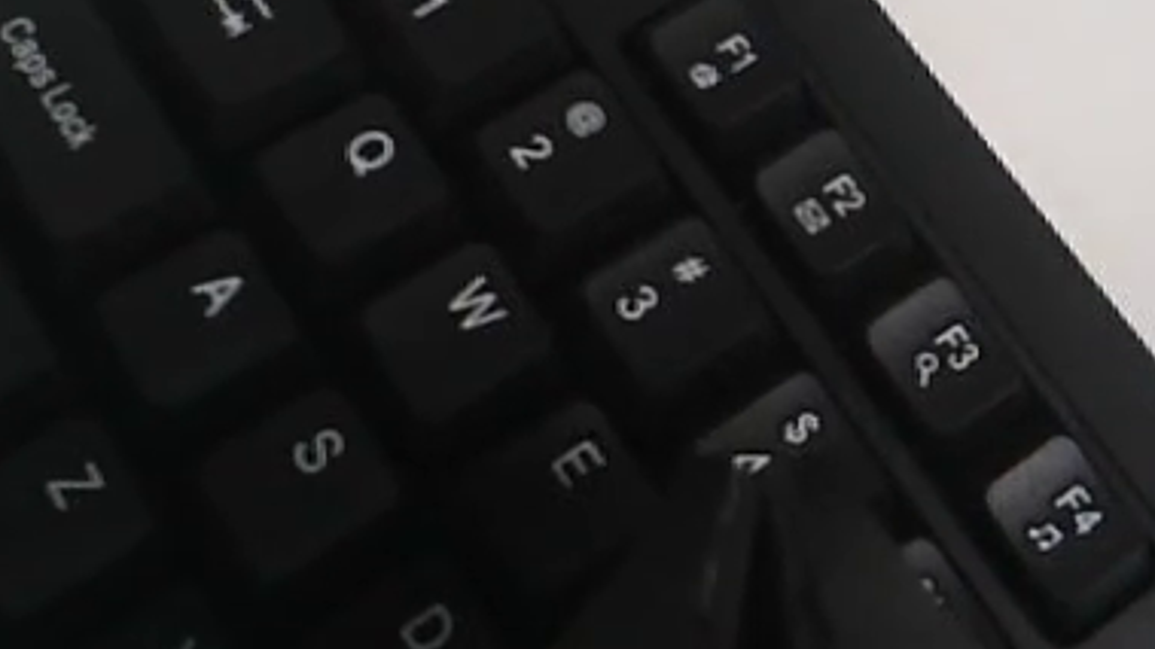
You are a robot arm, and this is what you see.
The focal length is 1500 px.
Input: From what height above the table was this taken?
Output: 16.2 centimeters
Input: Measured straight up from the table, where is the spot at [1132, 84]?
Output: 0.0 centimeters
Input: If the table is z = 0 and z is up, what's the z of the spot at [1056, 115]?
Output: 0.0 centimeters
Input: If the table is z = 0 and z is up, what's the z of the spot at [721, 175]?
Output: 1.9 centimeters
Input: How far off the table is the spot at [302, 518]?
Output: 1.9 centimeters
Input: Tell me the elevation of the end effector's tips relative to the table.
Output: 3.9 centimeters
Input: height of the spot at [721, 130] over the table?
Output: 2.1 centimeters
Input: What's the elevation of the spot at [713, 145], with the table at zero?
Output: 2.0 centimeters
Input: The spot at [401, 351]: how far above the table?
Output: 2.0 centimeters
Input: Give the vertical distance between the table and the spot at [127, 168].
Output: 1.9 centimeters
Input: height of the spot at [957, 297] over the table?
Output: 2.2 centimeters
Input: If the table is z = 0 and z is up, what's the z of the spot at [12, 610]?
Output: 1.8 centimeters
